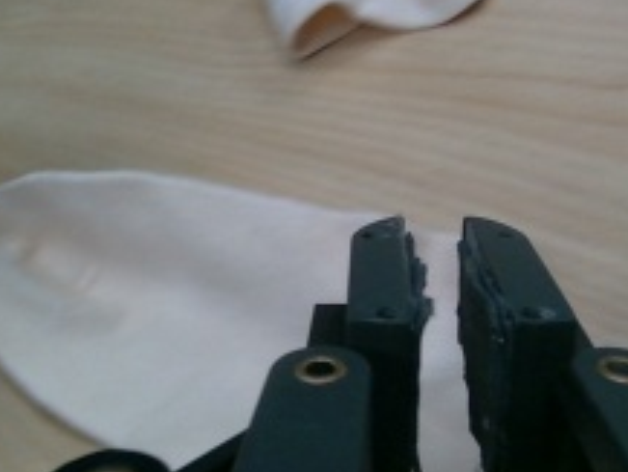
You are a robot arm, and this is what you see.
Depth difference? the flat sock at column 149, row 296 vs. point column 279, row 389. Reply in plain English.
That's about 13.3 cm.
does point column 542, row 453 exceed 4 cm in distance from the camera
yes
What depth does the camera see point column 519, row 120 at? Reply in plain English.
About 18.8 cm from the camera.
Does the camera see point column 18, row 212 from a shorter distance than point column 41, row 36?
yes
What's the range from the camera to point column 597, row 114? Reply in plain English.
Approximately 17.7 cm.
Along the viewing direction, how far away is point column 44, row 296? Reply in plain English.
Estimated at 21.8 cm.
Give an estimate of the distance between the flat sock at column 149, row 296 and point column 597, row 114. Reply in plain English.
About 14.7 cm.
